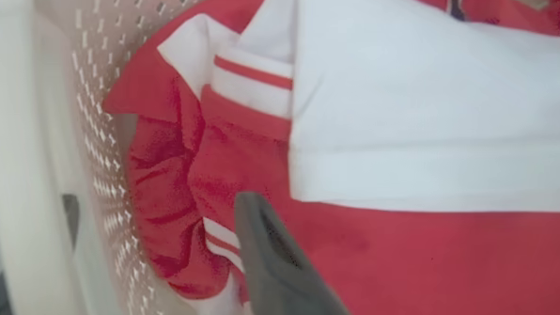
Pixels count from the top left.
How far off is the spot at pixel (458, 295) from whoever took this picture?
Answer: approx. 6.3 inches
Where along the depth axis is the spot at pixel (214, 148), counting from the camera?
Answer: approx. 6.1 inches
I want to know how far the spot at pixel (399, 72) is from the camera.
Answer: approx. 5.8 inches
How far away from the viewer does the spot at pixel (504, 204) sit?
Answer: approx. 6.0 inches
